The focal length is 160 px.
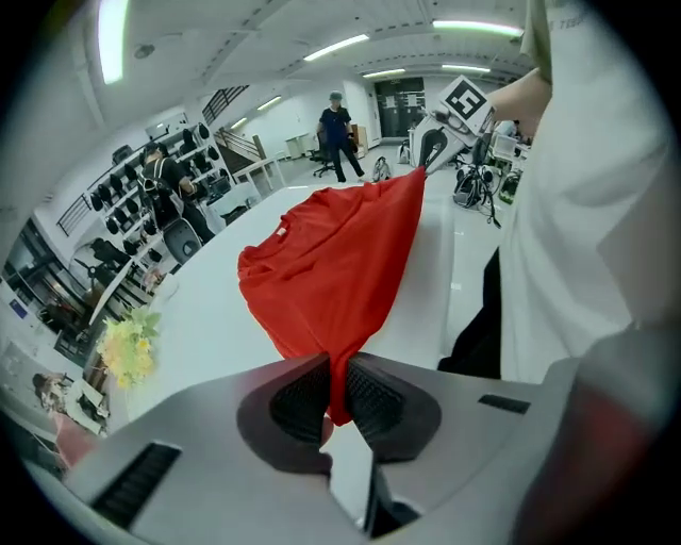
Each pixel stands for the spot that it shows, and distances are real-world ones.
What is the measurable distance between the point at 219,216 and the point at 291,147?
4927 mm

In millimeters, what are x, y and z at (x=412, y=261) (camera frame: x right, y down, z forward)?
(116, -18, 232)

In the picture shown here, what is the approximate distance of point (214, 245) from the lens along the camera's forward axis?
1.332 feet

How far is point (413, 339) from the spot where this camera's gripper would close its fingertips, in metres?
0.095

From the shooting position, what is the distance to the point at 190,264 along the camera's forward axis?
0.365 metres

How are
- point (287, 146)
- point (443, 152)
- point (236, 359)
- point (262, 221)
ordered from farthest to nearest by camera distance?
point (287, 146) > point (262, 221) > point (443, 152) > point (236, 359)

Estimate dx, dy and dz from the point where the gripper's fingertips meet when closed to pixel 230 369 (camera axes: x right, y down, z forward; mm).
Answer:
(-146, 74, 58)

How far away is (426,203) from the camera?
329 millimetres

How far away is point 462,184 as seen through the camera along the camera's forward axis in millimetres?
1471

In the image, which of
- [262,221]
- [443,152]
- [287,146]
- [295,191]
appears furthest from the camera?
[287,146]

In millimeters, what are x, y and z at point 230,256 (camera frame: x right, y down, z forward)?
(-256, -41, 345)

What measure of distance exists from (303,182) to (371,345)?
3.864 metres

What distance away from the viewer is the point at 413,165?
9.319 ft

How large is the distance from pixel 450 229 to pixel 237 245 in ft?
1.584

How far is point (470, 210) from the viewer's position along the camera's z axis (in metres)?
1.588

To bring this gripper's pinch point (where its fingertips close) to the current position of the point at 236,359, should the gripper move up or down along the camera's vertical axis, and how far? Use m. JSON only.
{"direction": "down", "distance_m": 0.061}

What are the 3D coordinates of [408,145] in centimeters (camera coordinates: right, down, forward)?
(163.2, -291.6, 290.6)

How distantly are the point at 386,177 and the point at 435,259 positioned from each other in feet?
8.973

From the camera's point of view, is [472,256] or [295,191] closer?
[295,191]

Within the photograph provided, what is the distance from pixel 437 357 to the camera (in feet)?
0.469

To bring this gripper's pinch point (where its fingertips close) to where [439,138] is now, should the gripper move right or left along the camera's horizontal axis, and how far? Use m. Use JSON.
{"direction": "right", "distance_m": 0.199}

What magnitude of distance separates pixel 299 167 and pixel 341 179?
2.324 m

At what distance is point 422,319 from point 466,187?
7.178 feet

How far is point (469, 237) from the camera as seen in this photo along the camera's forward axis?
1335 millimetres

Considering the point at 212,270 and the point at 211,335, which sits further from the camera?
the point at 212,270

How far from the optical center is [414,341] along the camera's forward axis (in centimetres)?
15.9

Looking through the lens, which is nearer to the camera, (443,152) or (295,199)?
(443,152)
